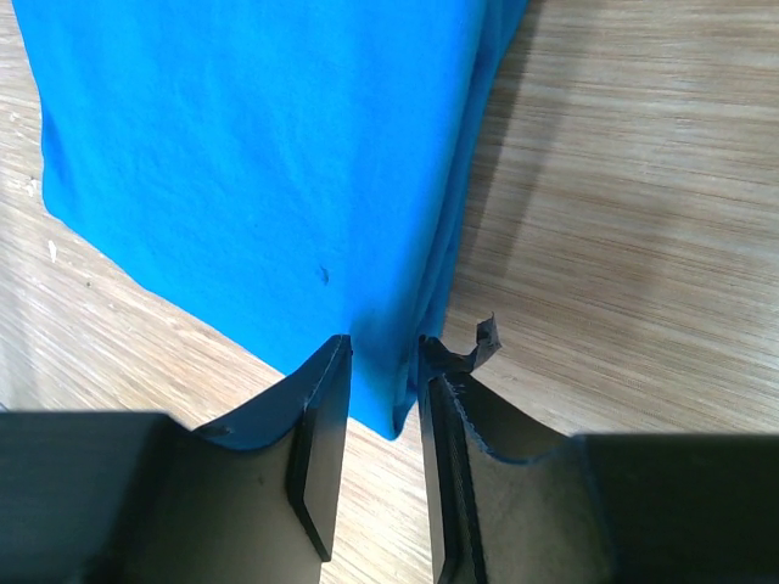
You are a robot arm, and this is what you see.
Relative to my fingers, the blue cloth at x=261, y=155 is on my left.
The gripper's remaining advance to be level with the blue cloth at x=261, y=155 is 5.1 cm.
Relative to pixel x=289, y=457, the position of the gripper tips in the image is higher.
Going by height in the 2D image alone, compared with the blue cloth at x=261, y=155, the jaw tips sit lower.
